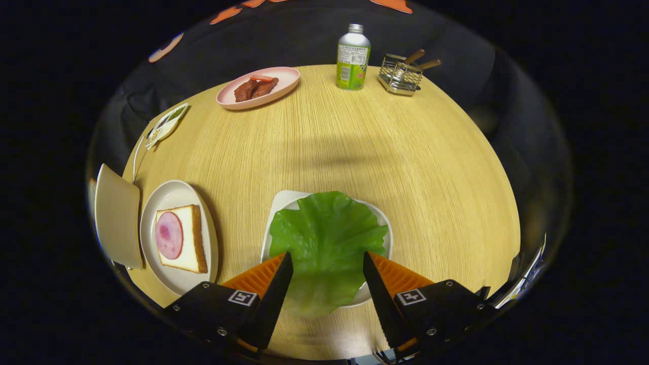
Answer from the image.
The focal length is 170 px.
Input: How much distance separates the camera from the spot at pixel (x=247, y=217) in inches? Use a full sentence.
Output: The camera's distance to the spot at pixel (x=247, y=217) comes out to 7.4 inches.
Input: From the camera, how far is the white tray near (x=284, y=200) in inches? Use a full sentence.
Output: The camera sees the white tray near (x=284, y=200) at a depth of 7.5 inches.
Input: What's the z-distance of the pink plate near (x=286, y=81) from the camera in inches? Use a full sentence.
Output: The pink plate near (x=286, y=81) appears at a camera distance of 12.3 inches.
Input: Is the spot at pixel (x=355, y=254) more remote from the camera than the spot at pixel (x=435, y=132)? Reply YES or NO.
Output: NO
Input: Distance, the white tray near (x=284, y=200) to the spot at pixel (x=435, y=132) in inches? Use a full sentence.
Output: From the white tray near (x=284, y=200) to the spot at pixel (x=435, y=132) it is 11.2 inches.
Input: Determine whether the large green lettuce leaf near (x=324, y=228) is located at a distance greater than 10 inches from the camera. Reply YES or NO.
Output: NO
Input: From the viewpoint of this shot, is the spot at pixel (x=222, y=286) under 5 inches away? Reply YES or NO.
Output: YES
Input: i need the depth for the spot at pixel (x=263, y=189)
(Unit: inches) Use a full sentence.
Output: The spot at pixel (x=263, y=189) sits 8.0 inches from the camera.
